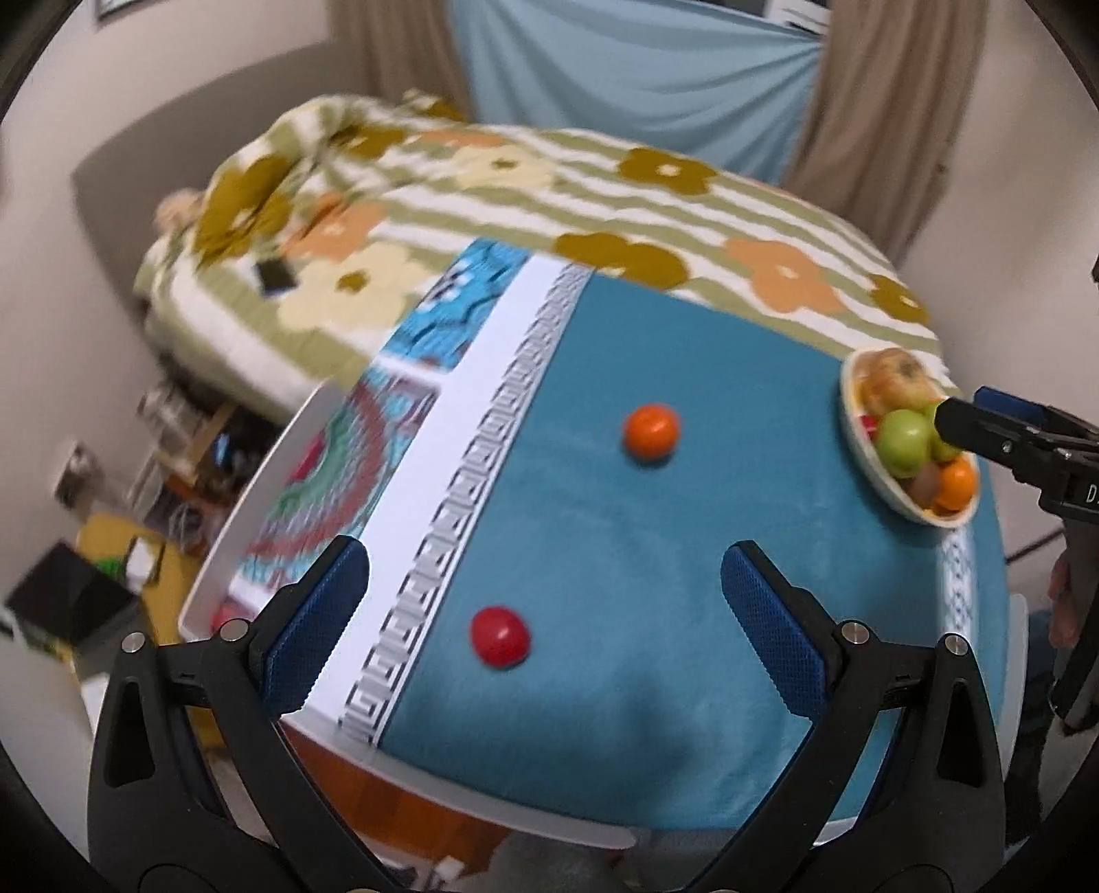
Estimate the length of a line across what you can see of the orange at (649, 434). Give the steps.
Actual size ≈ 3.8 cm
Endpoints: (623, 432), (680, 437)
Size in pixels = √((680 - 623)² + (437 - 432)²) = 57 px
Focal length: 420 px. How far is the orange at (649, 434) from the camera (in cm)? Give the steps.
Depth = focal length × actual size / size in pixels = 420 × 3.8 / 57 = 28.0 cm
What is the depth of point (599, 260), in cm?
72.3
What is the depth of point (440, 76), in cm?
116.4
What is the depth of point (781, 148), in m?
1.12
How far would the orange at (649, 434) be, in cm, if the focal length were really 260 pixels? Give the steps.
Depth = focal length × actual size / size in pixels = 260 × 3.8 / 57 = 17.3 cm
